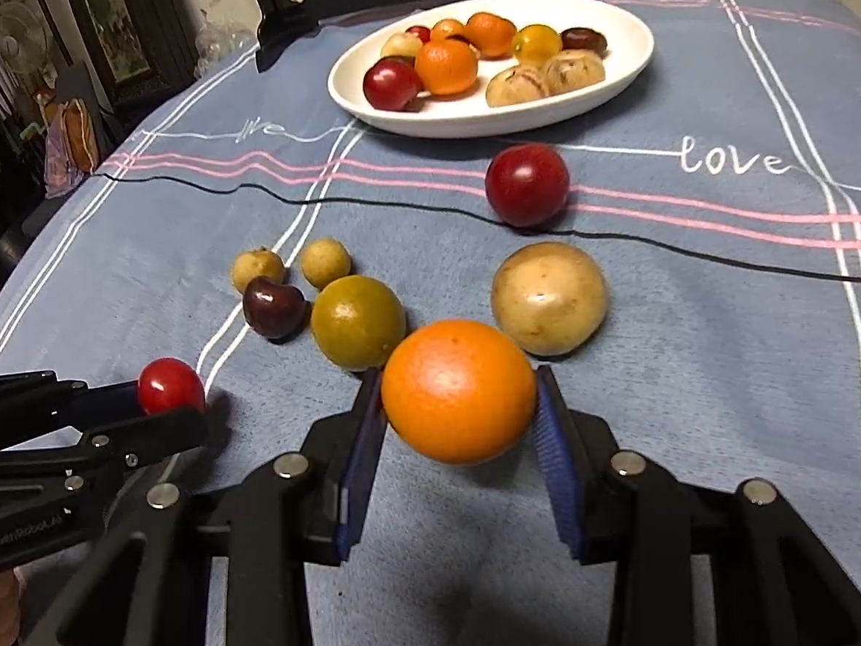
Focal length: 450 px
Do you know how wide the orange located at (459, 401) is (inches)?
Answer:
1.5 in wide.
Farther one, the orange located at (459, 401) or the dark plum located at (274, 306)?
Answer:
The dark plum, by depth.
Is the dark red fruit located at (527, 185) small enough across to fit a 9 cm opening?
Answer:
yes
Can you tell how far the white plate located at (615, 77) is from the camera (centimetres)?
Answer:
Approximately 24.4 cm.
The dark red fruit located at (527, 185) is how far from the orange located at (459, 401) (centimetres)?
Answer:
It's about 12.7 cm.
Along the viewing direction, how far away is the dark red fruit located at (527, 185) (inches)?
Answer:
Looks like 8.0 in.
